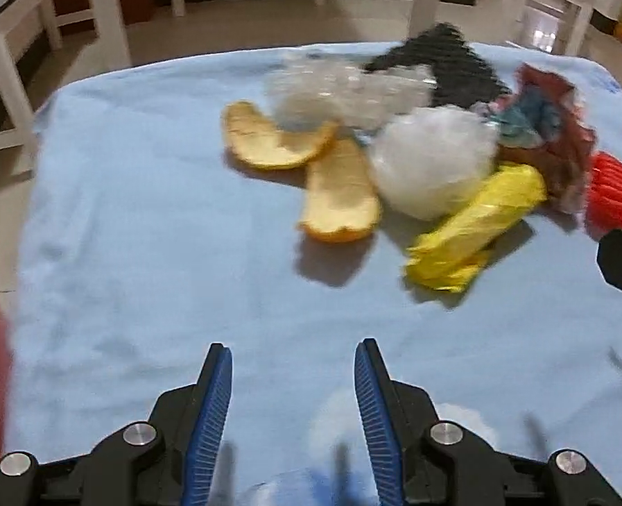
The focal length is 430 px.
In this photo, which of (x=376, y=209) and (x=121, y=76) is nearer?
(x=376, y=209)

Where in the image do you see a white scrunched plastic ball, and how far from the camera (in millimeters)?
(428, 154), 189 millimeters

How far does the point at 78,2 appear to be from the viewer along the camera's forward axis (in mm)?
1330

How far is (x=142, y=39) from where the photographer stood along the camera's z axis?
139.6 cm

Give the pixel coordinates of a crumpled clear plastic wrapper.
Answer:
(347,91)

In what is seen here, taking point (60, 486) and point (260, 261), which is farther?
point (260, 261)

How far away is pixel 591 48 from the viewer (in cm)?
173.7

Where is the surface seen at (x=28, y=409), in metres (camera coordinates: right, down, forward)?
(-0.117, 0.066, 0.141)

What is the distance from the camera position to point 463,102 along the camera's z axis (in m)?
0.25

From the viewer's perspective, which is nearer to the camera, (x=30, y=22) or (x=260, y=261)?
(x=260, y=261)

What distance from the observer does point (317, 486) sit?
14.0cm

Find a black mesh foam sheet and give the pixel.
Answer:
(449, 60)

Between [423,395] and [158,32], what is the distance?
67.41 inches

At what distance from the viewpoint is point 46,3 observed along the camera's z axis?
1.25m

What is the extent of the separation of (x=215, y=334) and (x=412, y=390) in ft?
0.34

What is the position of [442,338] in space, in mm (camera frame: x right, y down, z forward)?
(58, 38, 180)

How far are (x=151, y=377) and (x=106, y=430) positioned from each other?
1.18 inches

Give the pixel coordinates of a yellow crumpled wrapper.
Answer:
(478, 223)

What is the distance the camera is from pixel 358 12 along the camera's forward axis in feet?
5.20

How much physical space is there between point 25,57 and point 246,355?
1626mm

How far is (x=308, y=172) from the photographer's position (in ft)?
0.75
